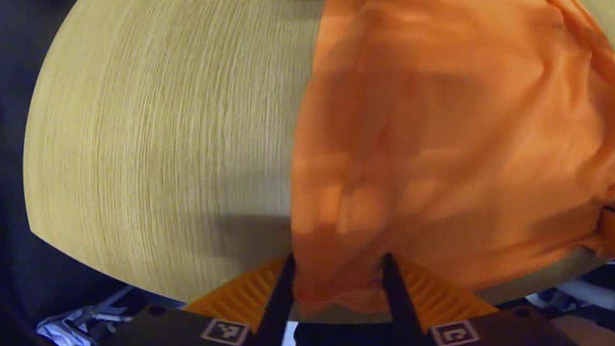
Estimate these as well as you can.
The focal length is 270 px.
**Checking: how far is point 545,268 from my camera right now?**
5.1 inches, roughly.

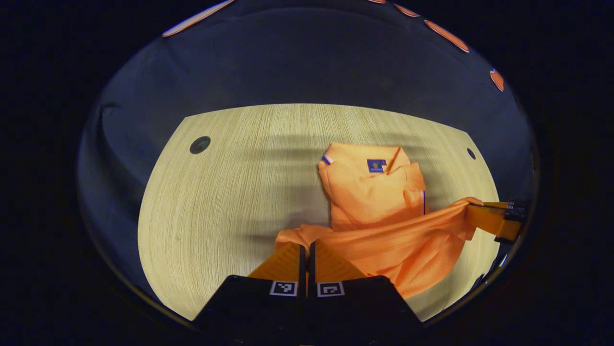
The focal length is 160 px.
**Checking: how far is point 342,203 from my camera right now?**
8.9 inches, roughly.

